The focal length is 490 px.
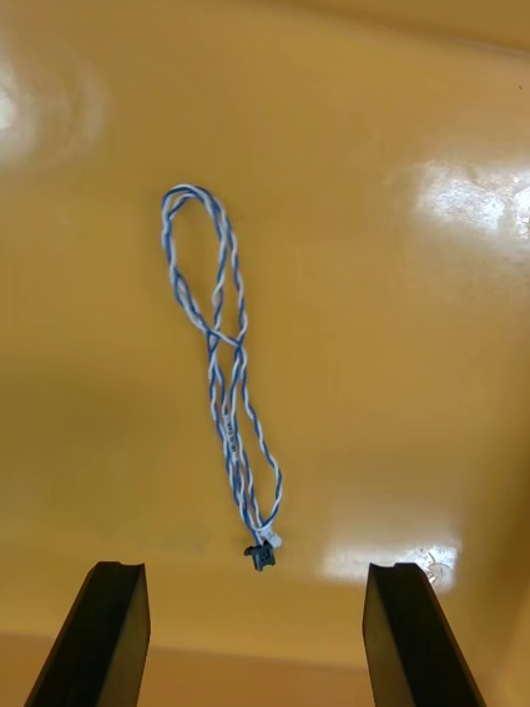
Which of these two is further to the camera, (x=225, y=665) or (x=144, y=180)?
(x=225, y=665)

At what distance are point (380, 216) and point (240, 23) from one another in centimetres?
7.8

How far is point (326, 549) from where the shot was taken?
21.8 centimetres

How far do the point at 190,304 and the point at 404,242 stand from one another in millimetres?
81

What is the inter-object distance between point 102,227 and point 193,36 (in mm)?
69

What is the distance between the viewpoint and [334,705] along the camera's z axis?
0.23 meters

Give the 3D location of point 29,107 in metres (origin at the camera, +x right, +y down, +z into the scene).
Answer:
(-0.078, -0.081, 0.158)

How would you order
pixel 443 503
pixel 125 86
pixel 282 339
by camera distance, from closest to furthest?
pixel 125 86
pixel 282 339
pixel 443 503

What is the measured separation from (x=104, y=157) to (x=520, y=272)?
0.15 metres

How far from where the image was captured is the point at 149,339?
0.18 m

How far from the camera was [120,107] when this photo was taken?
159mm

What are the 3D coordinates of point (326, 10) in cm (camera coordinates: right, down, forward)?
(1.9, -10.9, 15.2)

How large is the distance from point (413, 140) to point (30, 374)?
163 mm

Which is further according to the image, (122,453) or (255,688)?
(255,688)

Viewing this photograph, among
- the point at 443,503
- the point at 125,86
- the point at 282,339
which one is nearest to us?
the point at 125,86

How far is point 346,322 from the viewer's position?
18.5cm

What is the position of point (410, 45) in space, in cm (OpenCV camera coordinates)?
(4.8, -10.1, 15.7)

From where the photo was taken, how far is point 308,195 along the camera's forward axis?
0.17 metres

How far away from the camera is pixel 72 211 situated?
0.553 feet

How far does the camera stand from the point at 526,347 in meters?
0.19

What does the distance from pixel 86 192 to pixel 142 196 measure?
1.9 cm

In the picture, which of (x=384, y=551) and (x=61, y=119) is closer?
(x=61, y=119)

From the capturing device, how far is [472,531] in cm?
21.9
